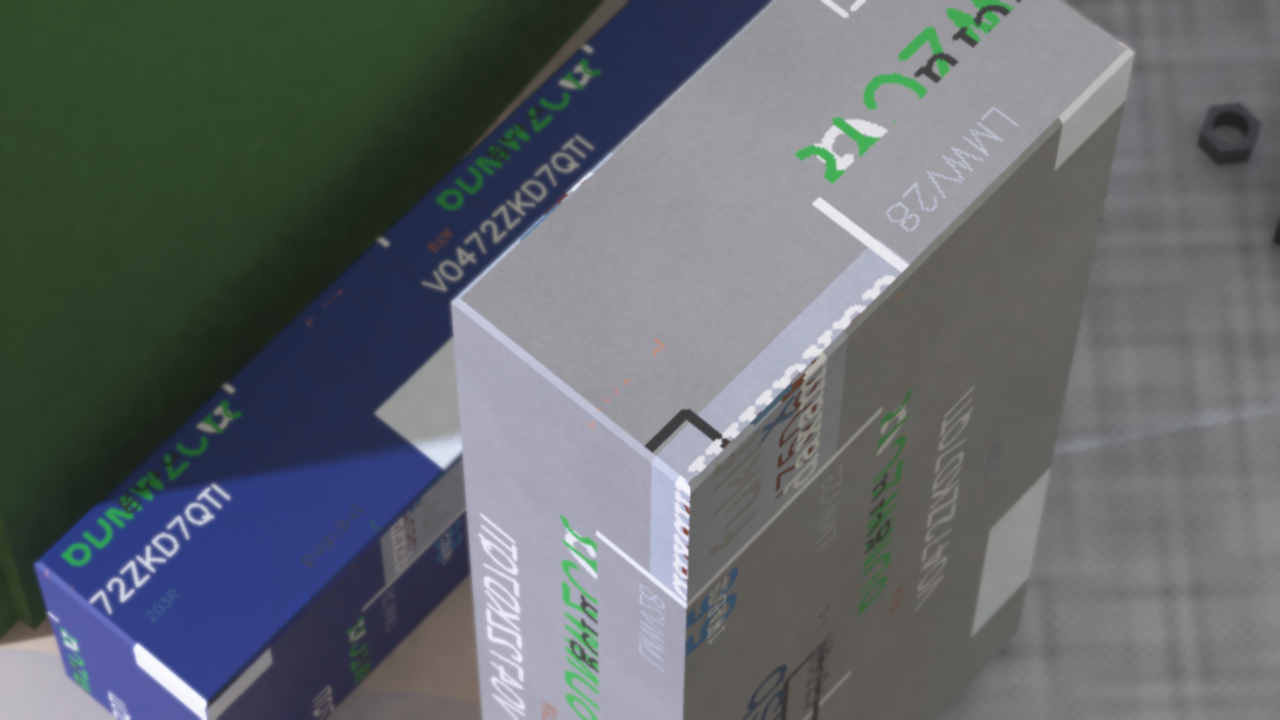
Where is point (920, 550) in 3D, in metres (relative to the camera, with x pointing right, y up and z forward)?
(0.041, -0.028, 0.592)

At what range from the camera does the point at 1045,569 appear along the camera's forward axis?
68.3cm

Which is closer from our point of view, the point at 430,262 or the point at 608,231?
the point at 608,231

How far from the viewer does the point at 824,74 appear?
51.8 cm

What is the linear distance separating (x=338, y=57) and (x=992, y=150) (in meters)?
0.167

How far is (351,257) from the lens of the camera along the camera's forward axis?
2.302 feet

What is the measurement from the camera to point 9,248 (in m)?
0.588

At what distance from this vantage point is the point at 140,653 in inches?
24.66

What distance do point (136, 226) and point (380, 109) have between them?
0.068 metres

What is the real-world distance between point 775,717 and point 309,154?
13.5 centimetres

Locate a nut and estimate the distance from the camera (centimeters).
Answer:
(1234, 120), 72.4 centimeters

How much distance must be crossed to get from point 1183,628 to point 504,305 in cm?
21.3

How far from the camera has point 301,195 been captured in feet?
2.192

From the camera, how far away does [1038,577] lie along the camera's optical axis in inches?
26.88

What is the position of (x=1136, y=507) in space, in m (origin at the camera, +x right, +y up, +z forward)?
(0.084, -0.025, 0.689)

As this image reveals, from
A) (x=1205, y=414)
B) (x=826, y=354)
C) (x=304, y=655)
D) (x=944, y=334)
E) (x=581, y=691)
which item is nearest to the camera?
(x=826, y=354)

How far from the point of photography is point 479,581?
57.0cm

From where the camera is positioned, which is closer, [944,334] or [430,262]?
[944,334]
